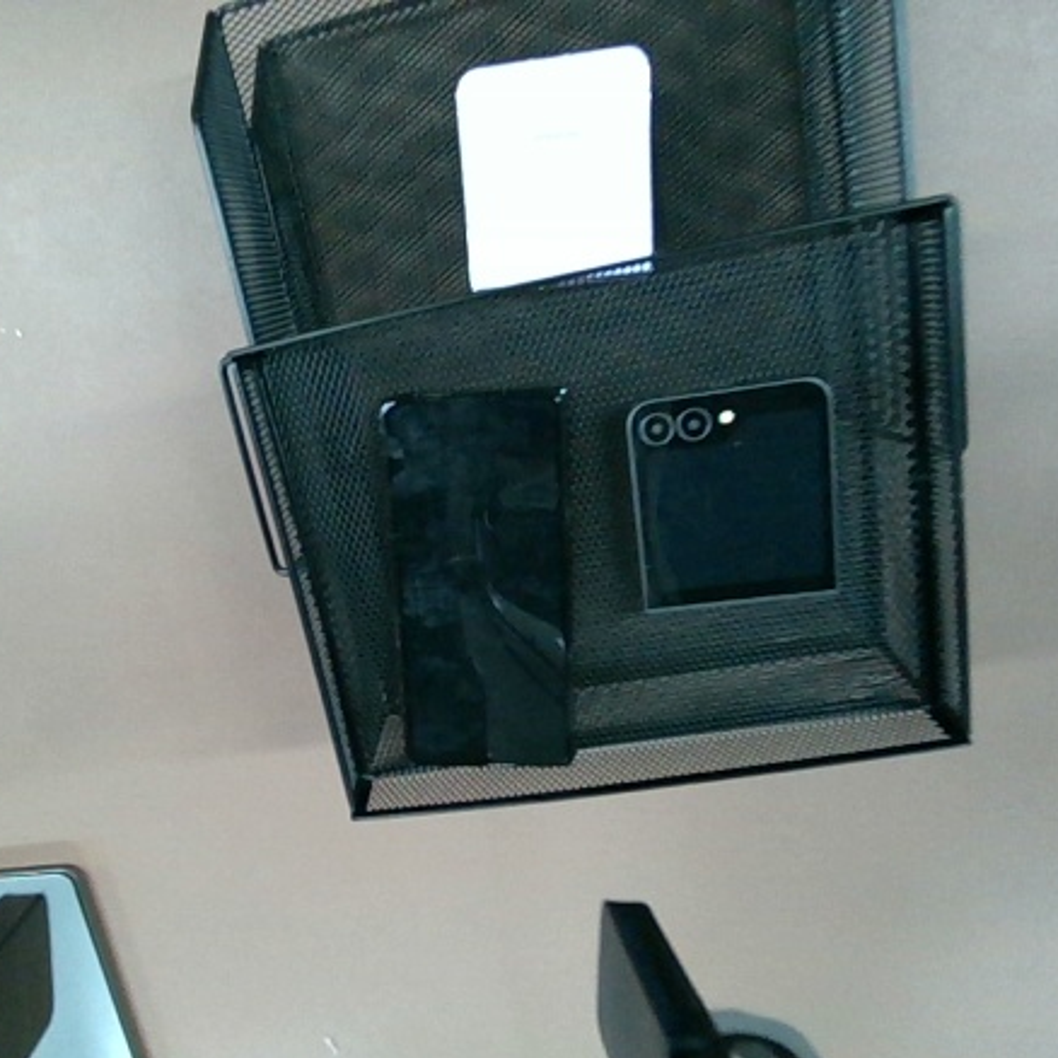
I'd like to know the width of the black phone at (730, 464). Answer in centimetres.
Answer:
6.9 cm
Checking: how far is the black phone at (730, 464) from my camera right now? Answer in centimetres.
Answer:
34.1 cm
